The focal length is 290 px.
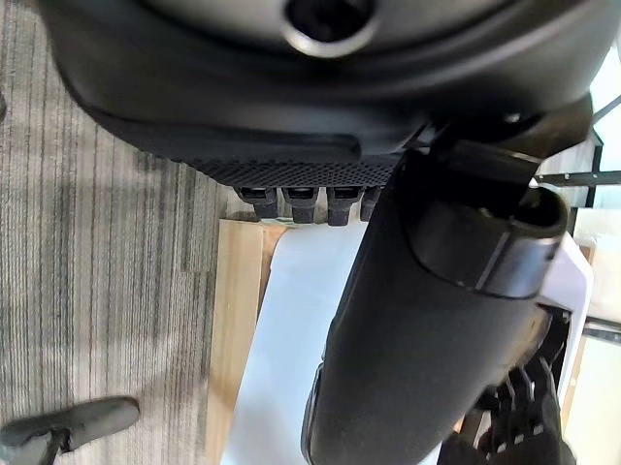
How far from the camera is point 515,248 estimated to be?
5.1 centimetres

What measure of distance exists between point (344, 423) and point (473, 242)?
0.180 feet

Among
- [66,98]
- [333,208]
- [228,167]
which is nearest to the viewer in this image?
[228,167]

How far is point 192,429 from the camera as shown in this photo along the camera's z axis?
59.8cm

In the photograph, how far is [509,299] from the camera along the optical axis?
56 mm

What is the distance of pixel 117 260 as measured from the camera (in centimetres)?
49.9

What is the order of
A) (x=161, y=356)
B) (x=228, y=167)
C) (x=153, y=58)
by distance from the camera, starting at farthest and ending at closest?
(x=161, y=356), (x=228, y=167), (x=153, y=58)

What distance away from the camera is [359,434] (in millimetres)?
74

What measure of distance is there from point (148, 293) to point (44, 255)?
156mm

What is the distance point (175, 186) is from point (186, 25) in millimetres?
551

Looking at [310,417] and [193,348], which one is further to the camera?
[193,348]

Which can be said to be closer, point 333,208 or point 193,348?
point 333,208

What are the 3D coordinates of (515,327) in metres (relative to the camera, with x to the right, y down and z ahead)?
(0.038, 0.016, 0.059)

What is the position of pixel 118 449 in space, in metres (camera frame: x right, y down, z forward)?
(-0.371, 0.368, 0.530)

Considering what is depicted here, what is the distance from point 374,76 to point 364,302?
0.04 metres

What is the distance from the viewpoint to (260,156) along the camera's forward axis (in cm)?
6.3

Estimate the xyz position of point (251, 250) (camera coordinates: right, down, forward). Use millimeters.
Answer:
(-114, 9, 459)

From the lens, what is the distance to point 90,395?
500mm

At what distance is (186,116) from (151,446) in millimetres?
715

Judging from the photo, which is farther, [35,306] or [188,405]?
[188,405]

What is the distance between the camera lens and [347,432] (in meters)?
0.08

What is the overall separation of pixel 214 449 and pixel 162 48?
68.8cm

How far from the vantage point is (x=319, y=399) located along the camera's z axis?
80mm
